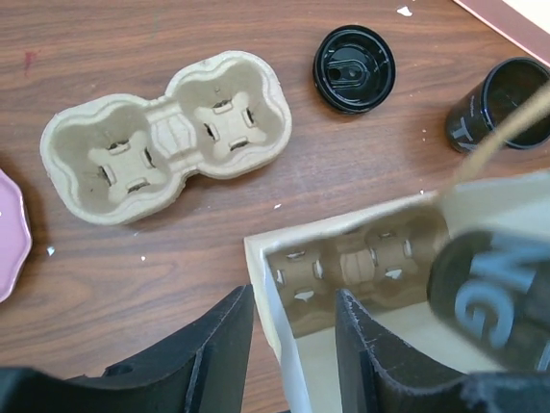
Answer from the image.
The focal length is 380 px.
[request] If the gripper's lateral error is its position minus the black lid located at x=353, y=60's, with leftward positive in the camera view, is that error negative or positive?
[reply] positive
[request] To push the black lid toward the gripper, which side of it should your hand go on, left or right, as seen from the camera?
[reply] right
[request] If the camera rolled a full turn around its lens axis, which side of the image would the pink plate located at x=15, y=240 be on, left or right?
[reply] left
